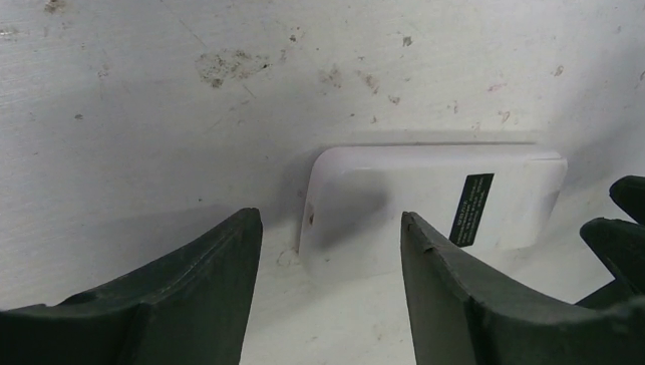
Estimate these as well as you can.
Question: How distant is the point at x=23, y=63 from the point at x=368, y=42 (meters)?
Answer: Approximately 0.102 m

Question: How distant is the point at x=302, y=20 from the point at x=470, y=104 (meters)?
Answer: Approximately 0.088 m

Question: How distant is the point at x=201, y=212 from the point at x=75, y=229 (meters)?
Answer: Approximately 0.037 m

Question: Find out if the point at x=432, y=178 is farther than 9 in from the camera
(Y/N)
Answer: N

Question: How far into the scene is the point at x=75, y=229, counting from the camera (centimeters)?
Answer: Approximately 13.5 cm

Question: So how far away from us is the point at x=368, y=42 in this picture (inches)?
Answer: Approximately 5.9 in

